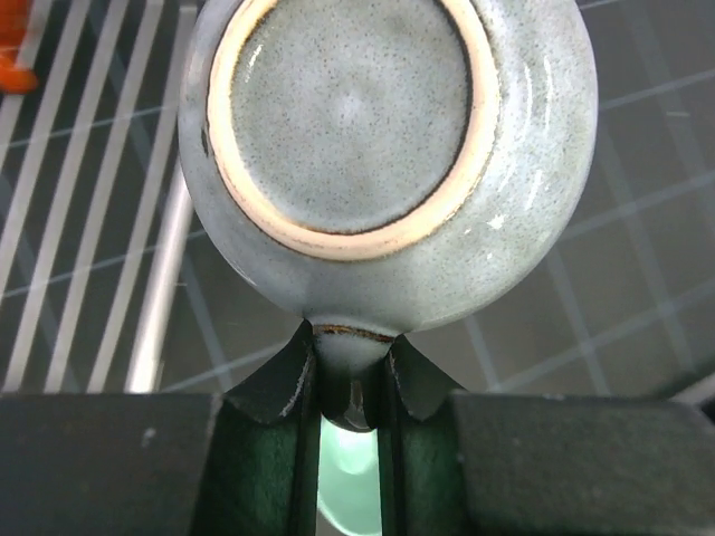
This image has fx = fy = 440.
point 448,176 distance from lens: 77 millimeters
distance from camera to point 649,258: 458 millimeters
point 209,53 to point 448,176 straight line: 57 millimeters
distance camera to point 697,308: 466 millimeters
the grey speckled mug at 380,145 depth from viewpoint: 78 millimeters
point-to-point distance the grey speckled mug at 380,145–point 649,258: 487 millimeters
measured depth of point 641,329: 445 millimeters
